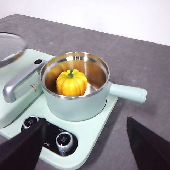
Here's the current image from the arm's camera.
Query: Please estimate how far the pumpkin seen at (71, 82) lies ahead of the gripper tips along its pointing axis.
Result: Something like 25.5 cm.
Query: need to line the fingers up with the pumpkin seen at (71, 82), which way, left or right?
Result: Left, I think.
